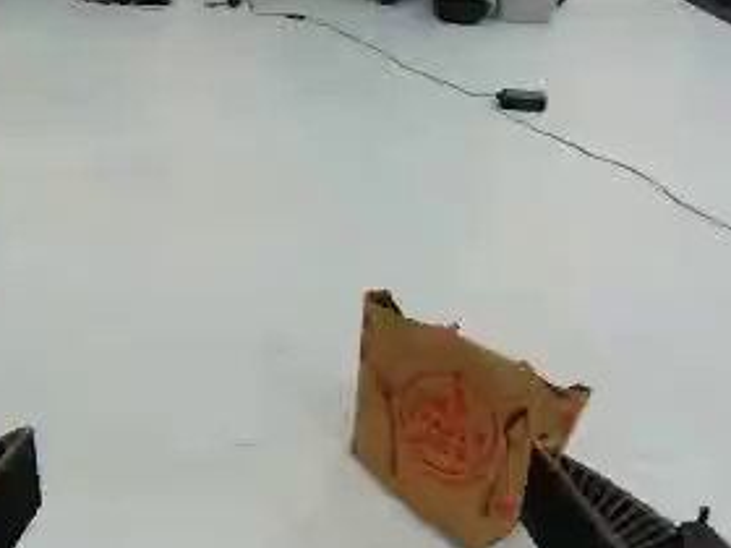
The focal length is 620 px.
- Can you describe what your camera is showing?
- A brown paper bag with a red printed design is on a white surface next to a dark gripper finger, with a thin cable and a small black box farther back.
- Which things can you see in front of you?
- Brown paper bag, thin cable, small black box, white surface, dark gripper fingers
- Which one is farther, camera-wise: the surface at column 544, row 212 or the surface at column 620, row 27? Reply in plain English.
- The surface at column 620, row 27 is farther.
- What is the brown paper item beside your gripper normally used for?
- Carrying or holding items
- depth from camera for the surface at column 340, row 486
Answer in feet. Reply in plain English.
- 3.7ft, roughly.
